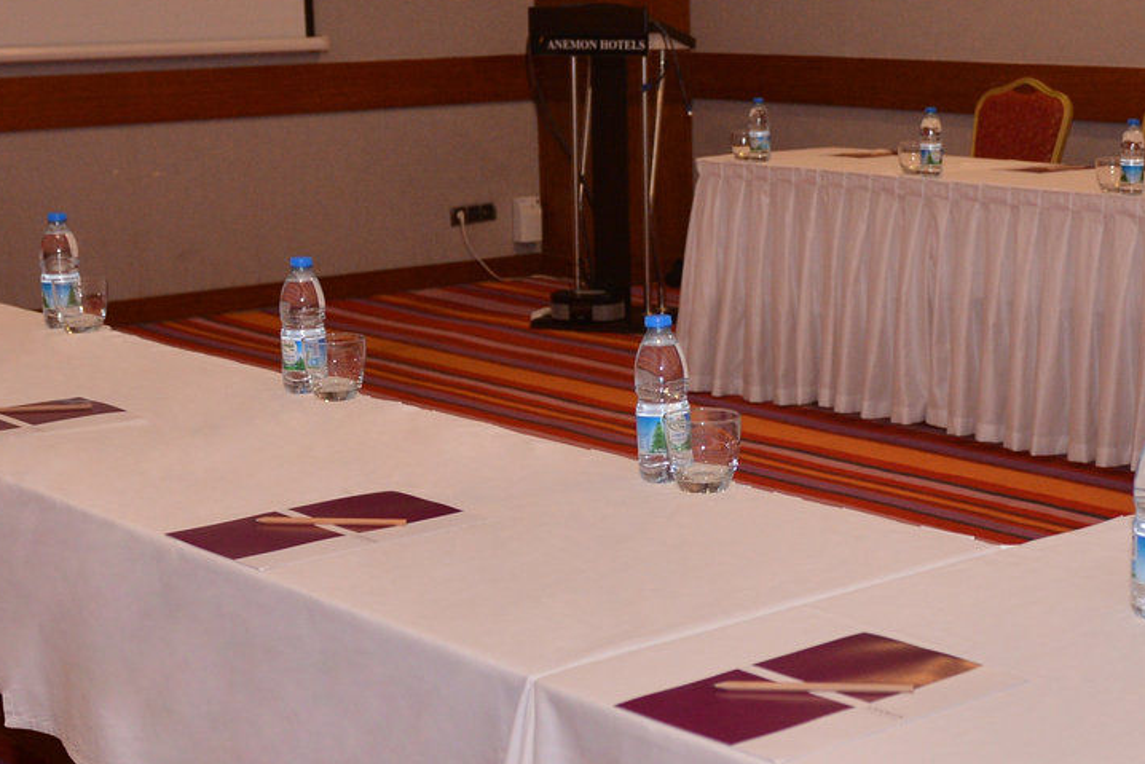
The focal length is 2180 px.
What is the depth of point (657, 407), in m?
2.629
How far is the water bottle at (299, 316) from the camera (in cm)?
323.2
